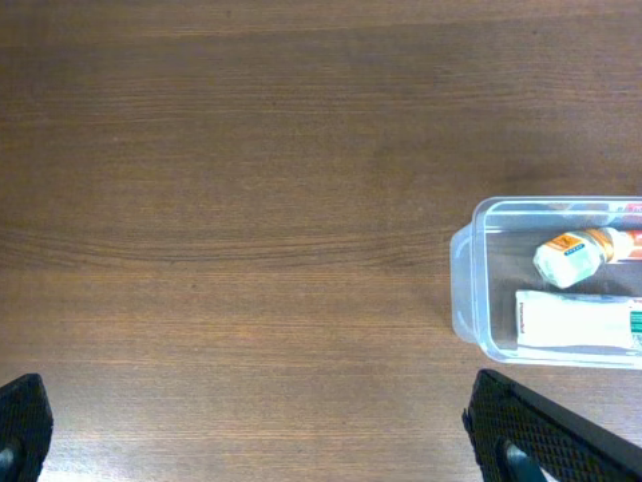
Prompt: Identify whether the container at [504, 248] is left or right of the gripper in the image.
Response: right

Prompt: would 20 inches of forward travel leave the gripper short of the container
Response: nope

